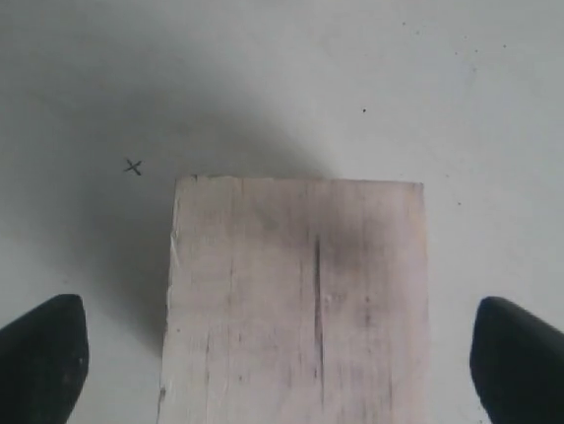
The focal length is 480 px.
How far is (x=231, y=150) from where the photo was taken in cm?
22.7

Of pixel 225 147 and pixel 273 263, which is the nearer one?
pixel 273 263

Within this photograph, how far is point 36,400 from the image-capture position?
3.87 inches

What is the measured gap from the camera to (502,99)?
24.1cm

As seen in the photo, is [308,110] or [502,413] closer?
[502,413]

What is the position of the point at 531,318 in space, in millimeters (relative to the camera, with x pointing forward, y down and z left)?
(106, 23, -53)

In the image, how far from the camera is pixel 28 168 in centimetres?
21.9

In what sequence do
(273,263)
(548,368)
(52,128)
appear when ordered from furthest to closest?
(52,128), (273,263), (548,368)

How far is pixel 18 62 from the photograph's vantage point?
0.222 m

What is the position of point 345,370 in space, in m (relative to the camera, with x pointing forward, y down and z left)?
(0.143, 0.046, -0.018)

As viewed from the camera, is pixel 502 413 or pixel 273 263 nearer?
pixel 502 413

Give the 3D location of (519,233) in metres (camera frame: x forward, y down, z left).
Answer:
(0.236, 0.010, -0.114)

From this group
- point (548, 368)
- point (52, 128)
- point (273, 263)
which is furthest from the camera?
point (52, 128)

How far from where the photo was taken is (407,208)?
0.150 metres

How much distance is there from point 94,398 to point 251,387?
109mm

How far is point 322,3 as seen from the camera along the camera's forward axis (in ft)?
0.775

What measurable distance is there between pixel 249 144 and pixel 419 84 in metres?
0.089

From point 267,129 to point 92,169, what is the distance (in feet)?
0.270

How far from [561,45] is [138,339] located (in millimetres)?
250

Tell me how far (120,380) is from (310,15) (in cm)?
19.0

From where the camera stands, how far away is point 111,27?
227 mm

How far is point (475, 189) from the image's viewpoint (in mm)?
236

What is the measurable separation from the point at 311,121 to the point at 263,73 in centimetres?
3.3
